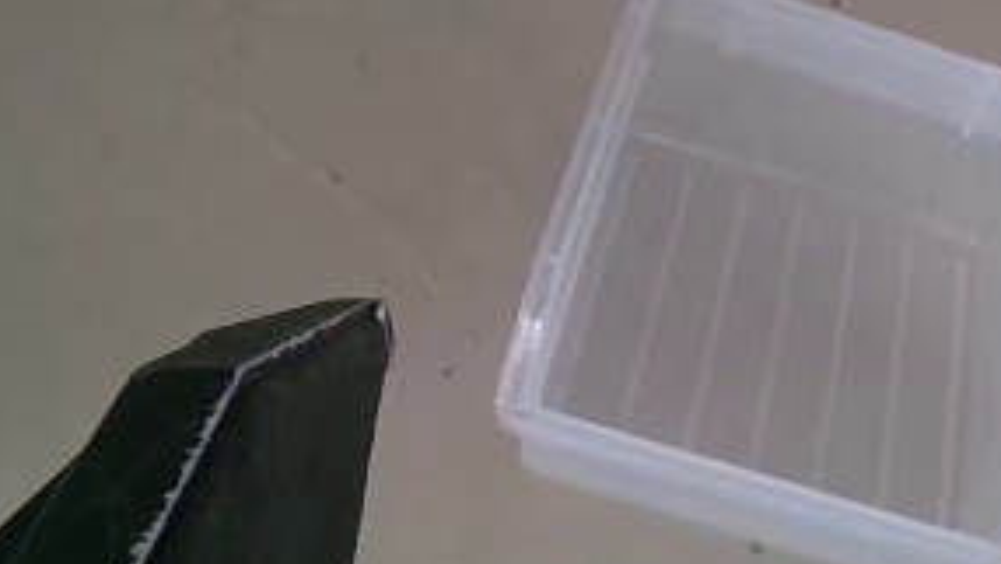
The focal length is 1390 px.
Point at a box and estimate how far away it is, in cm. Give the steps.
Location: (806, 274)
Edges: (756, 538), (921, 42)
Size in pixels = √((921 - 756)² + (538 - 42)²) = 523 px
Physical size ≈ 11.1 cm
Depth = focal length × physical size / size in pixels = 1390 × 11.1 / 523 = 29.5 cm
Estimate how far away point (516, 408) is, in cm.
24.9
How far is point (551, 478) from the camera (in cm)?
25.9
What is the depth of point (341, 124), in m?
0.299
